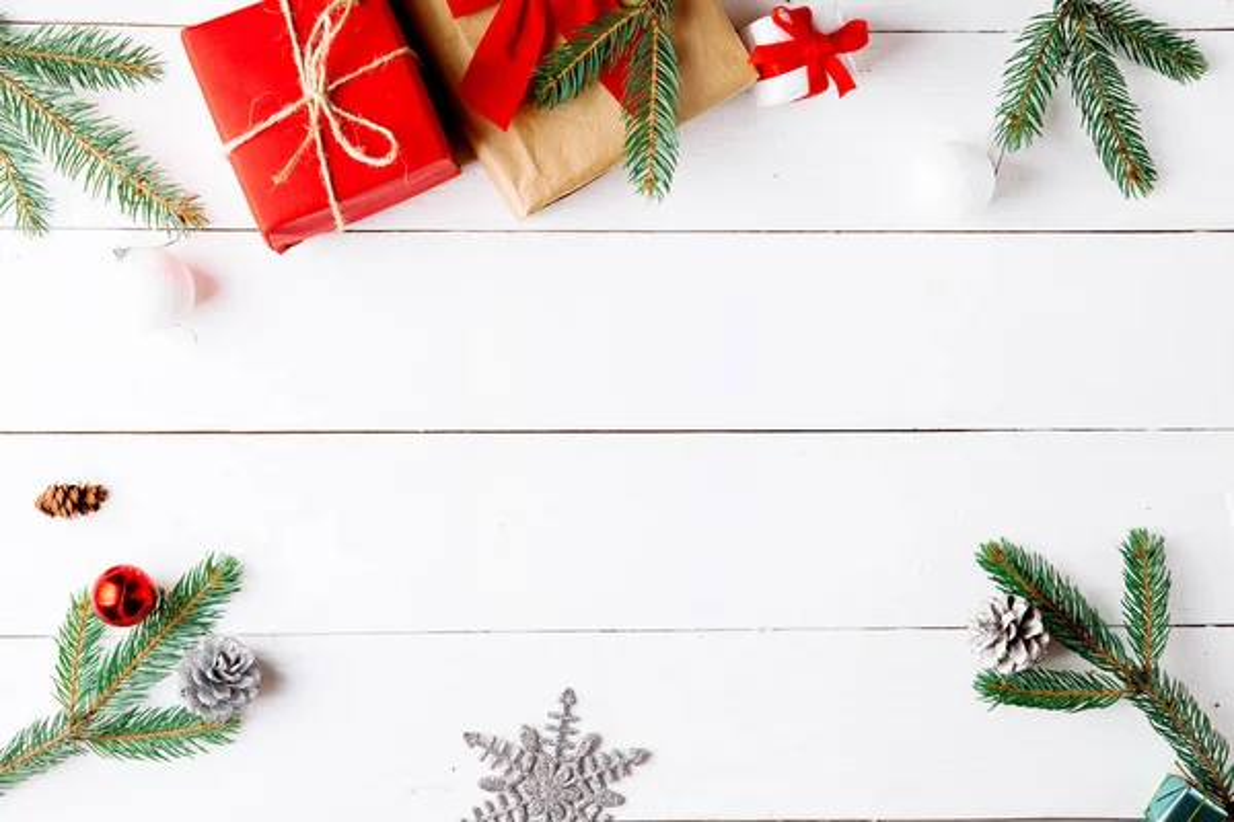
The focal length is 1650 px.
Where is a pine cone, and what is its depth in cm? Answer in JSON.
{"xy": [1008, 633], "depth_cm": 95.0}
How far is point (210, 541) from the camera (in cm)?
97.2
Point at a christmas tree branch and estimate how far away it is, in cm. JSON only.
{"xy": [1109, 654], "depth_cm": 95.1}
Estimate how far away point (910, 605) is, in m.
0.98
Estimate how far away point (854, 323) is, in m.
0.98
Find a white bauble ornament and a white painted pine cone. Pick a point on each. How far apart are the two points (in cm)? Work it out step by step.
White bauble ornament: at (953, 181), depth ≈ 93.4 cm
White painted pine cone: at (219, 679), depth ≈ 94.6 cm
Gap across the image ≈ 50.7 cm
Depth gap = 94.6 − 93.4 = 1.2 cm
Straight-line distance = √(gap across the image² + depth gap²) = √(50.7² + 1.2²) = 50.7 cm
